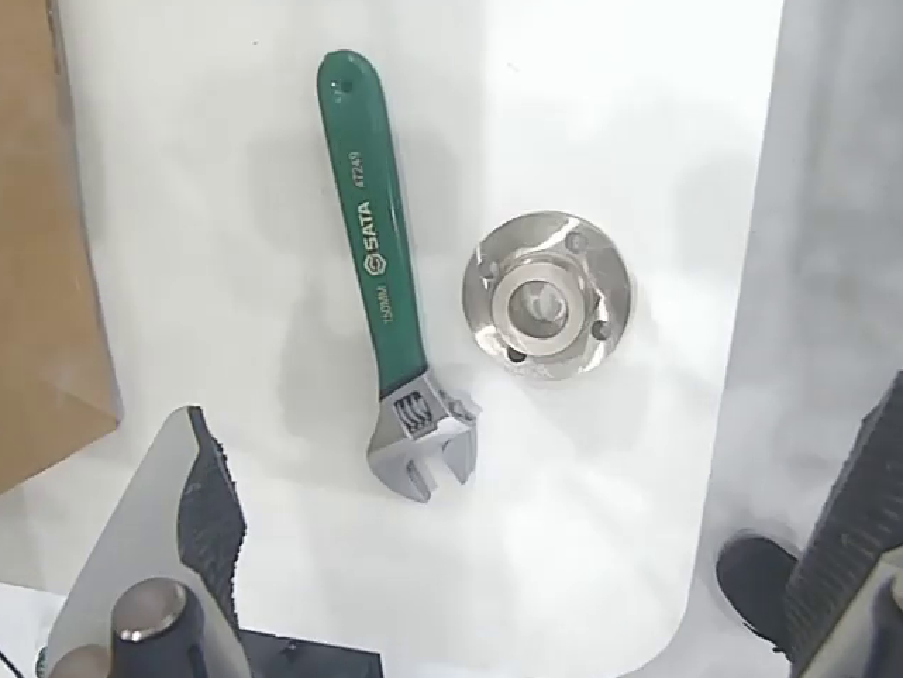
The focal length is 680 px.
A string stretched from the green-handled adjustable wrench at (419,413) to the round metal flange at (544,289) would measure 6 cm.
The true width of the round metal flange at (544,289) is 6 cm.
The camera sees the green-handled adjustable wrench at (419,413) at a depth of 24 cm.
